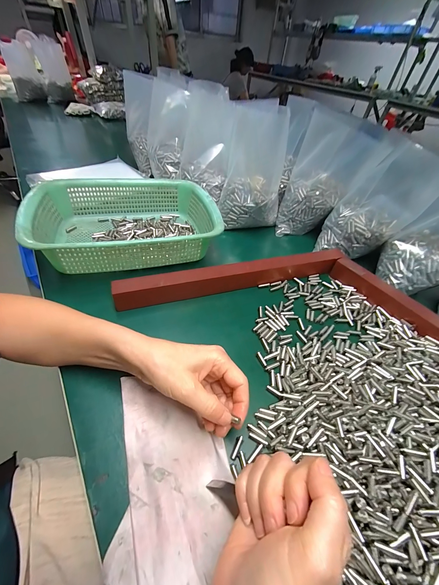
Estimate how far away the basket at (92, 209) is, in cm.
42.2
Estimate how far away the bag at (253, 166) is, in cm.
48.6
